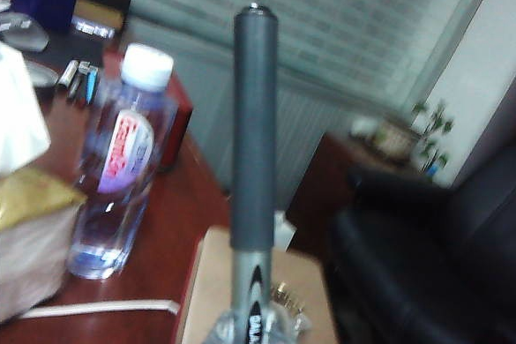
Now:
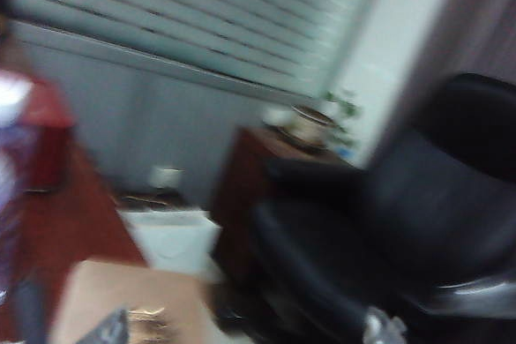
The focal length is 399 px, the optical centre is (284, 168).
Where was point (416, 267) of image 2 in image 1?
[506, 298]
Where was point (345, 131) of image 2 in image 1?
[430, 146]
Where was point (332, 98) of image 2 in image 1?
[420, 110]
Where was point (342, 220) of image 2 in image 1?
[424, 237]
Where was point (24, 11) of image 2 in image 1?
[137, 10]
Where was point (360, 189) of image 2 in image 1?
[445, 207]
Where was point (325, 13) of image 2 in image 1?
[419, 22]
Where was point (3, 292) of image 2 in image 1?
[125, 254]
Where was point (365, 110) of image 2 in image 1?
[455, 125]
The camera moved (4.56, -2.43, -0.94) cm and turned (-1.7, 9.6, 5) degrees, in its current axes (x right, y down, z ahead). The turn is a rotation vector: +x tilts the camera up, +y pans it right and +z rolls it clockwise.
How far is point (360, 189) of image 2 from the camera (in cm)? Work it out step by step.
Match in image 1: (445, 207)
Lens distortion: small
Without the rotation = (445, 207) rotated by (1.7, -9.6, -5) degrees = (373, 183)
Shift in x = 373 − 360 = 13 px
Pixels from centre = 373 − 284 = 89 px
Depth = (focal length × move right − pixels from centre × move ahead) / shift = (399 × 4.56 − 89 × (-0.94)) / 13 = (1819.44 − (-83.66)) / 13 = 1903.1 / 13 = 146.4 cm
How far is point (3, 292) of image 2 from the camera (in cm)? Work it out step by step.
Match in image 1: (125, 254)
Lens distortion: small
Without the rotation = (125, 254) rotated by (1.7, -9.6, -5) degrees = (51, 266)
Shift in x = 51 − 3 = 48 px
Pixels from centre = 51 − 284 = -233 px
Depth = (focal length × move right − pixels from centre × move ahead) / shift = (399 × 4.56 − (-233) × (-0.94)) / 48 = (1819.44 − 219.02) / 48 = 1600.42 / 48 = 33.3 cm
